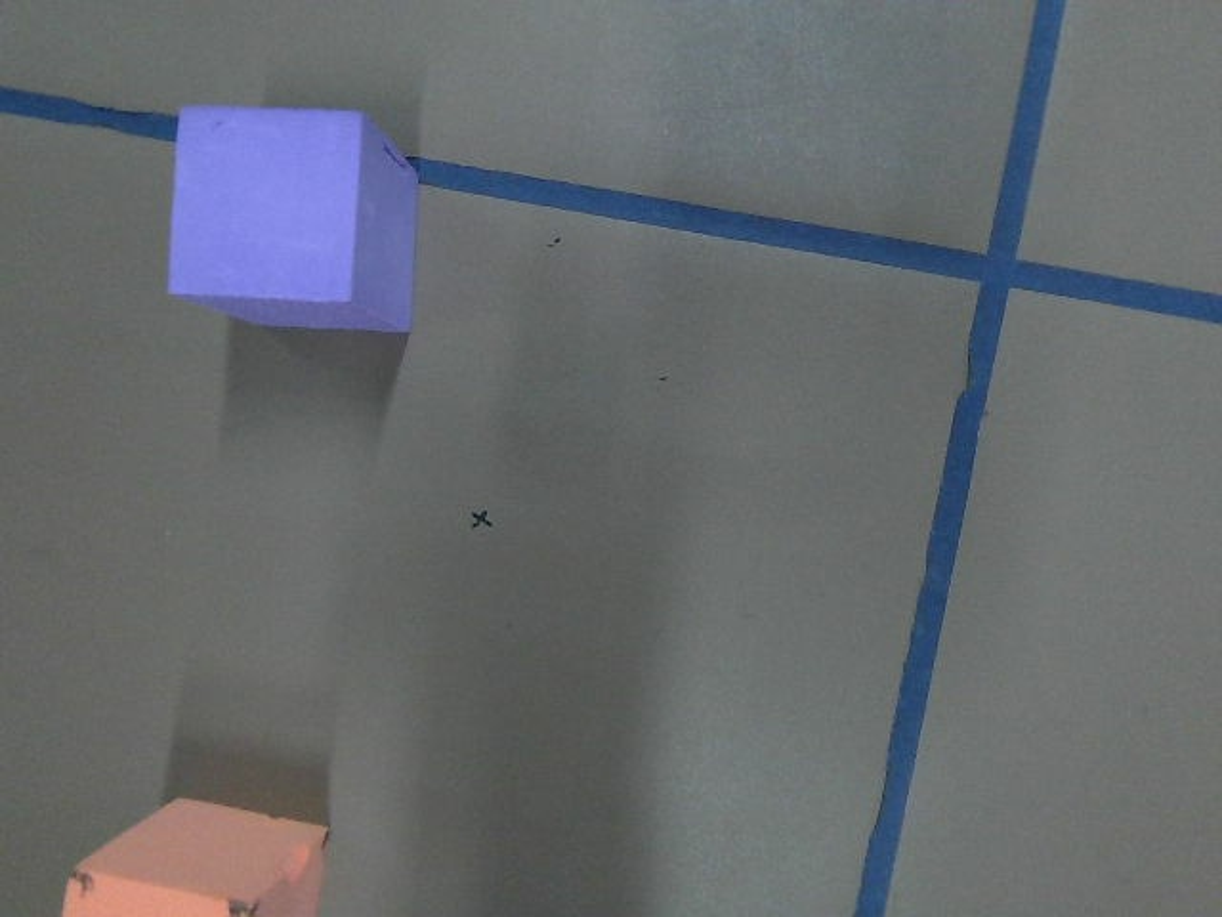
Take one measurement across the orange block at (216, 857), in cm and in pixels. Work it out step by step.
True size ≈ 7.6 cm
Edge pixels: (88, 857), (323, 857)
Size in pixels = 323 − 88 = 235 px
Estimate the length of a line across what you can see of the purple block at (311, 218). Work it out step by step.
True size ≈ 7.9 cm
Edge pixels: (172, 212), (415, 224)
Size in pixels = √((415 − 172)² + (224 − 212)²) = 243 px
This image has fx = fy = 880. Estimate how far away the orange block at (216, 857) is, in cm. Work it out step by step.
Depth = focal length × true size / size in pixels = 880 × 7.6 / 235 = 28.5 cm
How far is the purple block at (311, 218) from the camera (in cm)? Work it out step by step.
Depth = focal length × true size / size in pixels = 880 × 7.9 / 243 = 28.6 cm
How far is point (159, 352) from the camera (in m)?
0.335
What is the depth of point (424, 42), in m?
0.329
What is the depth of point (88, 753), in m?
0.335
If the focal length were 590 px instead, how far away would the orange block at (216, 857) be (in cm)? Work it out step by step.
Depth = focal length × true size / size in pixels = 590 × 7.6 / 235 = 19.1 cm
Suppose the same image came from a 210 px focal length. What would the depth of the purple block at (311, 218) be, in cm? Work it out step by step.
Depth = focal length × true size / size in pixels = 210 × 7.9 / 243 = 6.8 cm
